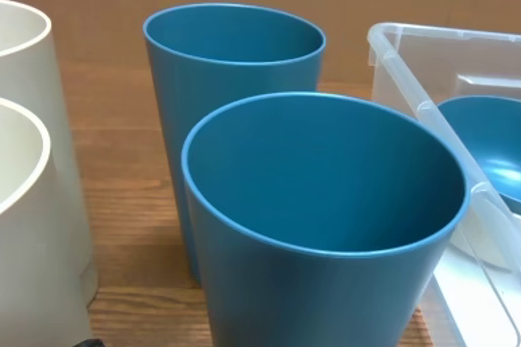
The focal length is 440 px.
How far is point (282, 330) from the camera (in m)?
0.132
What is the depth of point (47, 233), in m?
0.121
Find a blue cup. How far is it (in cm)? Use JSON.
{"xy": [327, 186], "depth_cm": 19.9}
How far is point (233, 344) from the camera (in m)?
0.152
